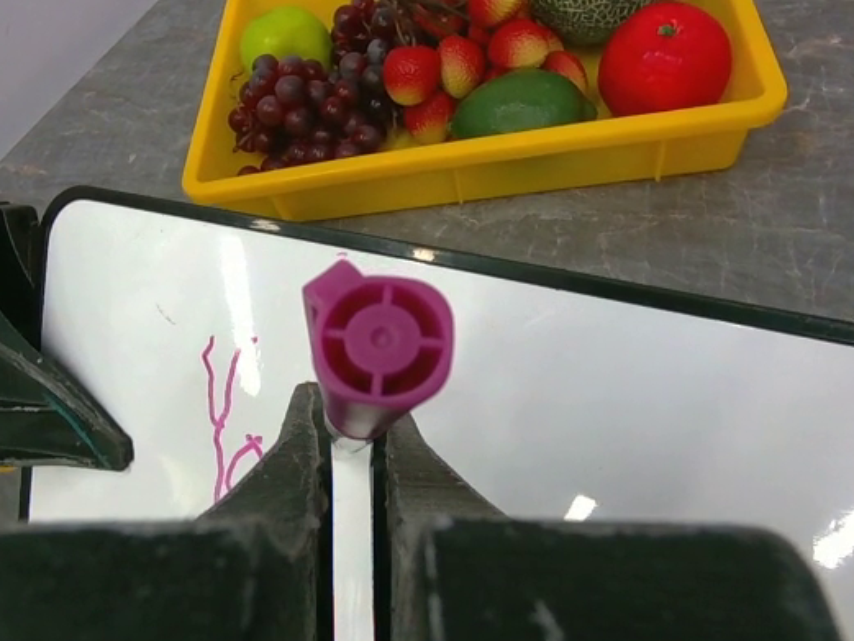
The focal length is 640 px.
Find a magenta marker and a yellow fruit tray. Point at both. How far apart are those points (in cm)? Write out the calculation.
Magenta marker: at (379, 328), depth ≈ 6.4 cm
Yellow fruit tray: at (689, 140), depth ≈ 37.4 cm
Gap across the image ≈ 21.9 cm
Depth gap = 37.4 − 6.4 = 31.0 cm
Distance = √(gap across the image² + depth gap²) = √(21.9² + 31.0²) = 38.0 cm
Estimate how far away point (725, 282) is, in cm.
36.8
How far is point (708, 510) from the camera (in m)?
0.168
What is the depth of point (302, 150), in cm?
45.9
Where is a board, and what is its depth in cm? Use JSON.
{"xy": [599, 399], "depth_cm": 17.8}
